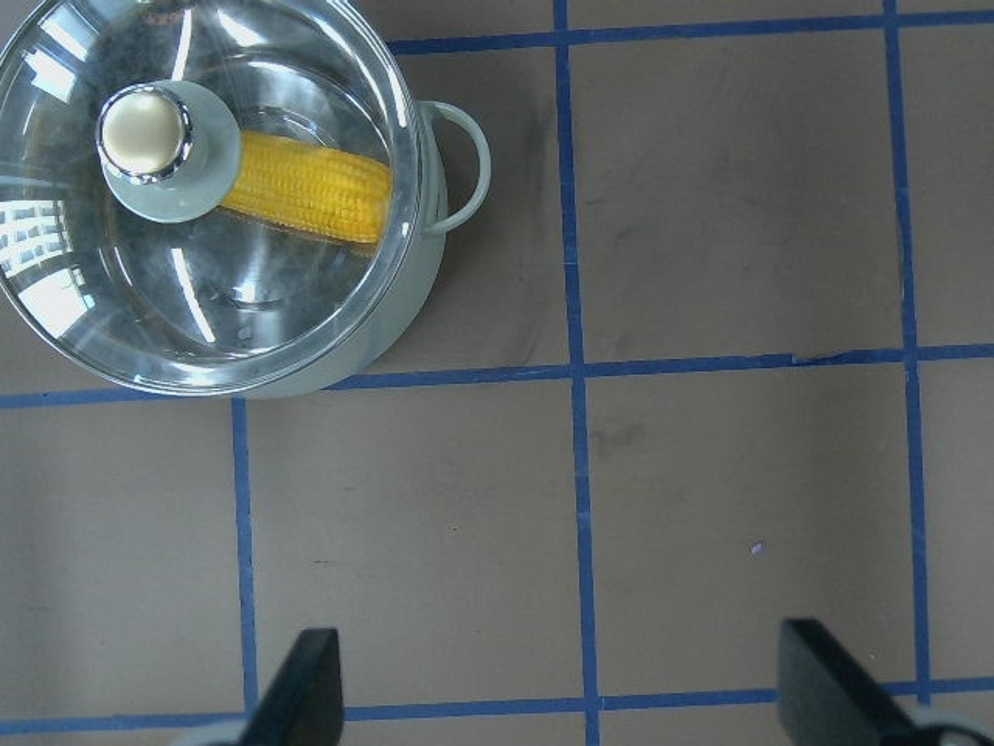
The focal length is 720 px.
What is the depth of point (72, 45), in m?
0.397
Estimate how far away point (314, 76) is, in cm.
44.2
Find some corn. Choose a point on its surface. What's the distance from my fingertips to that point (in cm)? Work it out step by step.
Where the fingertips would meet: pixel (555, 638), depth ≈ 16.0 cm
Corn: pixel (298, 185), depth ≈ 42.3 cm
Forward = object depth - fingertip depth = 42.3 - 16.0 = 26.3 cm
Right of the fingertips ≈ -13.3 cm
Down from the fingertips ≈ -16.8 cm
Distance = sqrt(forward^2 + right^2 + down^2) = sqrt(26.3^2 + (-13.3)^2 + (-16.8)^2) = 33.9 cm
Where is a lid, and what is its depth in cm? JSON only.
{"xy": [194, 296], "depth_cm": 44.5}
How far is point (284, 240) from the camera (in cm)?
45.6
